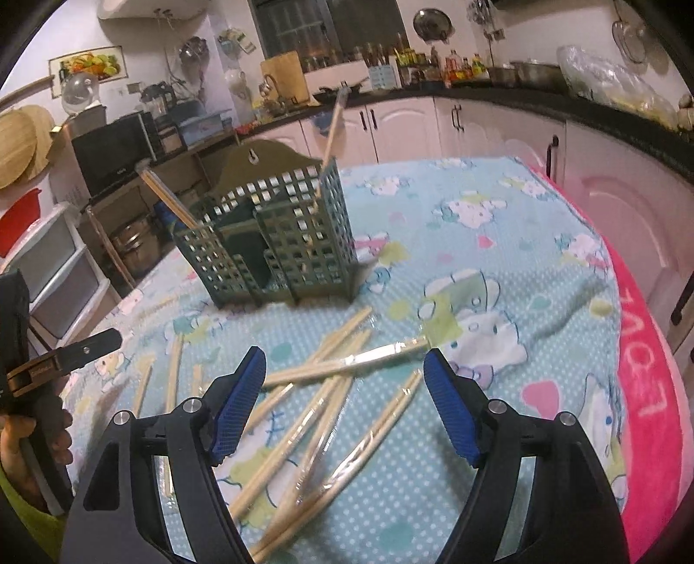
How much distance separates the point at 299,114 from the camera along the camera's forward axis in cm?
134.6

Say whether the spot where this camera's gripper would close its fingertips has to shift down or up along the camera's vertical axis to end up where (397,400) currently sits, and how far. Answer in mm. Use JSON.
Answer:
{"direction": "down", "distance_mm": 40}

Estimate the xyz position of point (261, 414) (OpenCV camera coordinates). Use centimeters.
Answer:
(-6.3, 9.8, 17.7)

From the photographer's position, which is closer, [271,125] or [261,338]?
[261,338]

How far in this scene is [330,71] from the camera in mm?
1545

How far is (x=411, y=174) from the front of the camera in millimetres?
488

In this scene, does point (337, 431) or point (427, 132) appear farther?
point (427, 132)

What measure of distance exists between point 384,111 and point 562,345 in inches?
61.39

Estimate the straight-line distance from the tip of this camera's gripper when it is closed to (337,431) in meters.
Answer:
0.067

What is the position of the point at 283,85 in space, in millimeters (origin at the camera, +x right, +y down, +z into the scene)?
(-476, -1532, 1583)

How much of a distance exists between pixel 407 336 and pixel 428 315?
26 mm

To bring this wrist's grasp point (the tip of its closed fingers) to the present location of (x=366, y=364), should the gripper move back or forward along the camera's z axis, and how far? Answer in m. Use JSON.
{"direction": "forward", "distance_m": 0.060}

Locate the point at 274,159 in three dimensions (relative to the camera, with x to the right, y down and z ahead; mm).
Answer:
(-72, -128, 245)

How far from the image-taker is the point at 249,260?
0.829 ft

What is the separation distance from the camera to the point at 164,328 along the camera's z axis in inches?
11.48

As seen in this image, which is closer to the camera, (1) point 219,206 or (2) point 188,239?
(2) point 188,239

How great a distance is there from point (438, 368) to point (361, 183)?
463mm

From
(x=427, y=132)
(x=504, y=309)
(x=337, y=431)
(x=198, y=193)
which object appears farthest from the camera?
(x=427, y=132)

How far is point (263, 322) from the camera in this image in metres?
0.257

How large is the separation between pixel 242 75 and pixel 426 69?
4.408 feet

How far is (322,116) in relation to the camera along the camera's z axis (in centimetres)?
132.1

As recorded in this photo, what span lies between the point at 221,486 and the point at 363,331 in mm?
171

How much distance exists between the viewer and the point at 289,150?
238 mm

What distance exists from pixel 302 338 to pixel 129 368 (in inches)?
9.69

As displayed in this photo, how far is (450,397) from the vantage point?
0.273ft

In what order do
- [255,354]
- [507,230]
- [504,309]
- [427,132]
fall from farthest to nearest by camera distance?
1. [427,132]
2. [507,230]
3. [504,309]
4. [255,354]

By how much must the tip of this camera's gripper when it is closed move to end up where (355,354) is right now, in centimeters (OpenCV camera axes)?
(0.7, 1.6, 7.1)
